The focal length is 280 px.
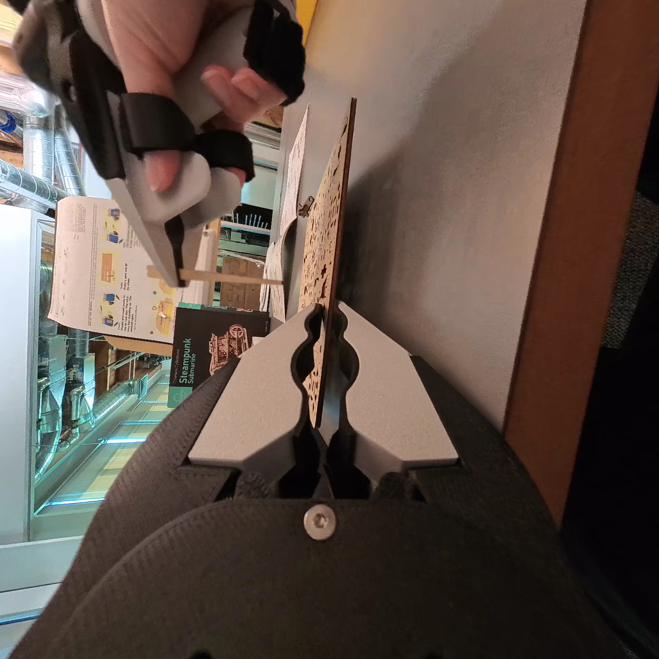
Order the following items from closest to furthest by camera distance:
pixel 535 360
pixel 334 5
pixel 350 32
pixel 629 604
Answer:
pixel 535 360, pixel 629 604, pixel 350 32, pixel 334 5

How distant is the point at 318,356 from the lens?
0.14 meters

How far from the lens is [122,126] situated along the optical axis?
140 millimetres

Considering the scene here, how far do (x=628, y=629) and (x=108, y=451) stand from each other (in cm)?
606.2

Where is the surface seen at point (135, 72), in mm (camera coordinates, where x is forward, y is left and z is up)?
(126, 88, 117)

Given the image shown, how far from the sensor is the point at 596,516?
0.382 feet

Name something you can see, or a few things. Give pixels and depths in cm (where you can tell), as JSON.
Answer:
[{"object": "wooden parts sheet", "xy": [330, 228]}, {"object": "grey counter", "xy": [446, 178], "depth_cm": 10.3}, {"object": "thin wooden strip", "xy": [231, 278], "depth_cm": 20.1}]

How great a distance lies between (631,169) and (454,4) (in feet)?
0.32

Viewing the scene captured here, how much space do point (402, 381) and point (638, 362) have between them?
9.7 centimetres

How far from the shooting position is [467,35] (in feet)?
0.33

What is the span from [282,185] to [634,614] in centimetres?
68.3

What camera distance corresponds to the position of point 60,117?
2.86m

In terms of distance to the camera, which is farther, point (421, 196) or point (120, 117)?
point (120, 117)

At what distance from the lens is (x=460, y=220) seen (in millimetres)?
94

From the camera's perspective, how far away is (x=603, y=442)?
0.363 feet

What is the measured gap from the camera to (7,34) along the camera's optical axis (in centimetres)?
207.3

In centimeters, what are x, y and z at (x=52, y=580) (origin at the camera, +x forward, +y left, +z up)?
(246.7, 247.3, -223.7)

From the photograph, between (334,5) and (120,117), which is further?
(334,5)
